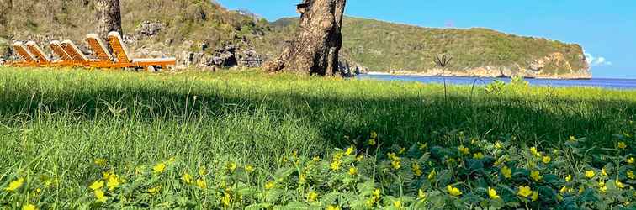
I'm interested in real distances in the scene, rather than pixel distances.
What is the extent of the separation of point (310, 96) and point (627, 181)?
3.23 m

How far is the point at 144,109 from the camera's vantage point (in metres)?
3.35

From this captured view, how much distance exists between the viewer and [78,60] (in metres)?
13.6

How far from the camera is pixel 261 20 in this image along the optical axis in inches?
2099

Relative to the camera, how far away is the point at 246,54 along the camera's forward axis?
38.1 m

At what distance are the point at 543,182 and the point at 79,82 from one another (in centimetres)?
444

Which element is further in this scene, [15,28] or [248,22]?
[248,22]

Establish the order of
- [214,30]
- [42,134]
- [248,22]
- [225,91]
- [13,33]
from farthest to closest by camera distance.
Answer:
1. [248,22]
2. [214,30]
3. [13,33]
4. [225,91]
5. [42,134]

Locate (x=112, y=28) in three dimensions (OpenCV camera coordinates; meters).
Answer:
(-5.39, -2.02, 13.91)

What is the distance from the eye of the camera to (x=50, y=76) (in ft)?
19.2

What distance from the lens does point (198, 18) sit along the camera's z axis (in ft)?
123

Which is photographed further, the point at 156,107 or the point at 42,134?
the point at 156,107

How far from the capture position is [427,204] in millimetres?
1443

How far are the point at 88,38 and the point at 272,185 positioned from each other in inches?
463

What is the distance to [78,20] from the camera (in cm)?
3388

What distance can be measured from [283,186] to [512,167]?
853 mm

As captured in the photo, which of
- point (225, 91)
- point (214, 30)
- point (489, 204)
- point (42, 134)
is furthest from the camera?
point (214, 30)

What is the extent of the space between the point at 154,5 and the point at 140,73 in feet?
108

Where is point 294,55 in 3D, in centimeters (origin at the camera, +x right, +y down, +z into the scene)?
(-47, -99, 1049)

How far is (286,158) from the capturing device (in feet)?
6.99

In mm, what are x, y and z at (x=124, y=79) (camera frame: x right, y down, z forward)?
(-2273, -301, 6227)

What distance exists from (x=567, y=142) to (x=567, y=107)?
2.61m
